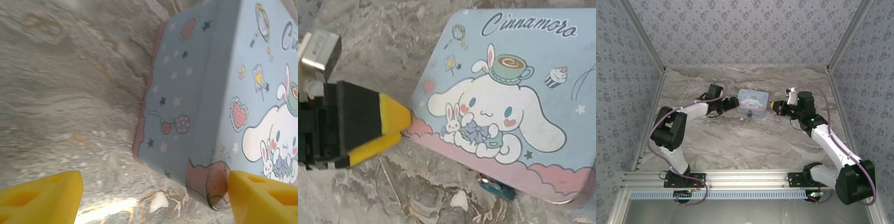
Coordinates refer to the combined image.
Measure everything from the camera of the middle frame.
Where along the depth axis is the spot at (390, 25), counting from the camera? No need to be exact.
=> From where the picture was taken, the spot at (390, 25) is about 550 millimetres away.
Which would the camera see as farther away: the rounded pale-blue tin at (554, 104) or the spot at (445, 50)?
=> Of the rounded pale-blue tin at (554, 104) and the spot at (445, 50), the more remote from the camera is the spot at (445, 50).
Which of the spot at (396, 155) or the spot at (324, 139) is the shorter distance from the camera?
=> Of the spot at (396, 155) and the spot at (324, 139), the shallower in depth is the spot at (324, 139).
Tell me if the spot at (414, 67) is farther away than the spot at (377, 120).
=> yes
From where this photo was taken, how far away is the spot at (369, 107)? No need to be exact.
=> In this image, the depth of the spot at (369, 107) is roughly 279 millimetres.
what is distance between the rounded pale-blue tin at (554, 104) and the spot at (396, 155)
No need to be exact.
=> A straight line from the rounded pale-blue tin at (554, 104) to the spot at (396, 155) would be 236 millimetres long.
